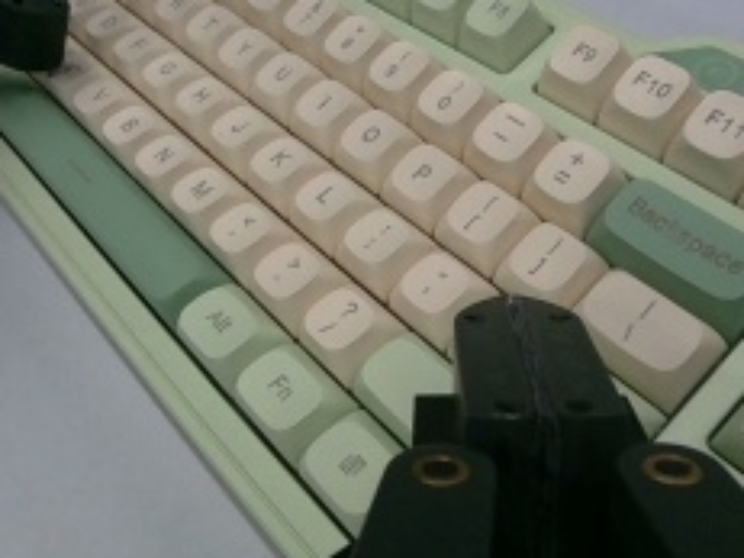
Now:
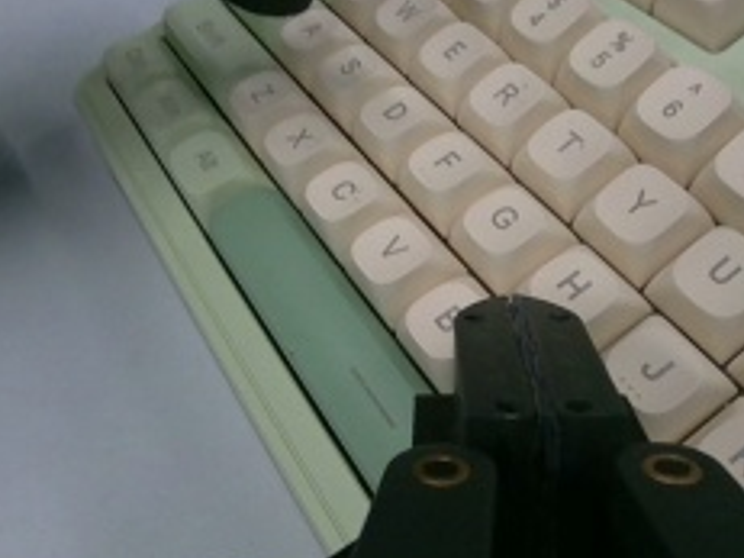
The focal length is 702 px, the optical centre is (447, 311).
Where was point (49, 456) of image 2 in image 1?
out of view
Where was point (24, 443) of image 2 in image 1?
out of view
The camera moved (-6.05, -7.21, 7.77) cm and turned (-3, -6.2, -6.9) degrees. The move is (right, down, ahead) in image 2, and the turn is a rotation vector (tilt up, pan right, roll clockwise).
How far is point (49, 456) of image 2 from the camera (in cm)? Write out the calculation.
Match in image 1: out of view, so can't triangulate
Depth ~ 15.5 cm
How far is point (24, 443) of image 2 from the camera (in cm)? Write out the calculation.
Match in image 1: out of view, so can't triangulate
Depth ~ 15.9 cm
